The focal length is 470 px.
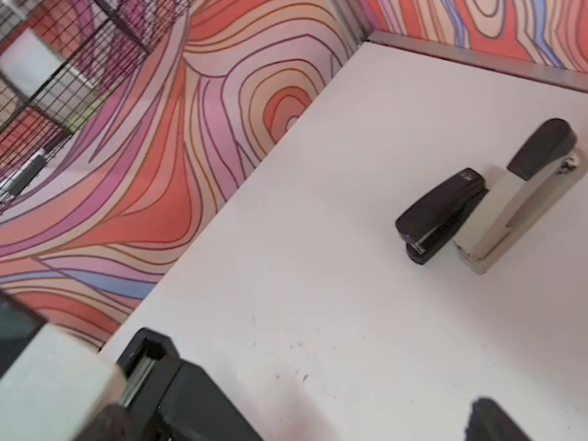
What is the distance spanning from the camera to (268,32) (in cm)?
72.8

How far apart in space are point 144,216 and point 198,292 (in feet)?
0.53

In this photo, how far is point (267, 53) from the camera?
0.74m

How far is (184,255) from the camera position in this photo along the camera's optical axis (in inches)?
28.94

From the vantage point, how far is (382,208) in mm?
565

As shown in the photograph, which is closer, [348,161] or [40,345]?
[40,345]

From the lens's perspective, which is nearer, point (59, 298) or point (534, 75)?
point (534, 75)

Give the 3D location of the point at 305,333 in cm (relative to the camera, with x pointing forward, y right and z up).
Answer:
(53.9, 1.3, -11.3)

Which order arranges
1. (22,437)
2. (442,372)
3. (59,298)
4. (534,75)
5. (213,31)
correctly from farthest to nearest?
(59,298)
(213,31)
(534,75)
(442,372)
(22,437)

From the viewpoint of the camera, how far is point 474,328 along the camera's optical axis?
439 millimetres

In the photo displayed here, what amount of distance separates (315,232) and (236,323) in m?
0.14

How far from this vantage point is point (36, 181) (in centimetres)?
64.9

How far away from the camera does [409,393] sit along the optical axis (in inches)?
17.51

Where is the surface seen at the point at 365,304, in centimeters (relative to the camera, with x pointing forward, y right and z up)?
(51.4, 7.6, -8.1)

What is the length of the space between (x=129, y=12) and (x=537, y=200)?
52.5 cm

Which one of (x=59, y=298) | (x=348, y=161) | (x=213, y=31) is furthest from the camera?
(x=59, y=298)

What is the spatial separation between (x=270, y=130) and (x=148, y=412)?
0.66 m

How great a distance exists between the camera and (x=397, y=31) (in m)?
0.74

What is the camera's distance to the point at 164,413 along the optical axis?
0.596 feet

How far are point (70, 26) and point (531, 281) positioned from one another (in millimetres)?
584

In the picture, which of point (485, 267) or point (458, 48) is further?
point (458, 48)

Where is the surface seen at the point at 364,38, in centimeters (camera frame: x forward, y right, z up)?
(79.4, 12.4, 30.2)
